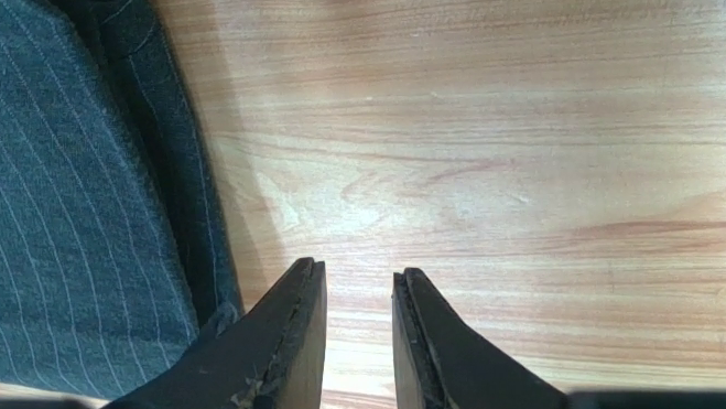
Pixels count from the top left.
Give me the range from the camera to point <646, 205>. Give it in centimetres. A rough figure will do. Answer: about 19 centimetres
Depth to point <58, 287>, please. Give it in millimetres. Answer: about 255 millimetres
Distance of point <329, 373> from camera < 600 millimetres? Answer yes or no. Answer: yes
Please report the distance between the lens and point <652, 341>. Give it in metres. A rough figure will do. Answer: about 0.22 metres
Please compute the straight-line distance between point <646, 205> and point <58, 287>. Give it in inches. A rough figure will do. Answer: about 8 inches
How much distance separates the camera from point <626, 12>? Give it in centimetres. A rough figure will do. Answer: about 16 centimetres
